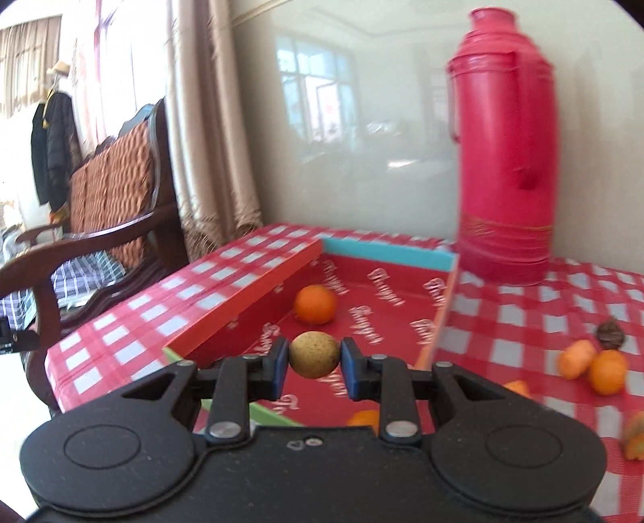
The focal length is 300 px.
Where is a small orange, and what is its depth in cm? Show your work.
Pixel: (315, 304)
Edges: (293, 304), (337, 304)
Span in the image = 337 - 293 = 44 px
Physical span ~ 4.3 cm
Distance = focal length * physical span / span in the image = 300 * 4.3 / 44 = 29.3 cm
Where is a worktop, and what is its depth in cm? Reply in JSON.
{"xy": [543, 322], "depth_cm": 24.5}
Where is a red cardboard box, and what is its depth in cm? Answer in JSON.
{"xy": [387, 306], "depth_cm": 31.6}
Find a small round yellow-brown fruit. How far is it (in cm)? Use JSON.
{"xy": [314, 354], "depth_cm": 11.9}
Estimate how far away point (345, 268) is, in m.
0.364
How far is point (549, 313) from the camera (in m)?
0.255
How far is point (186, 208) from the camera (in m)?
0.644
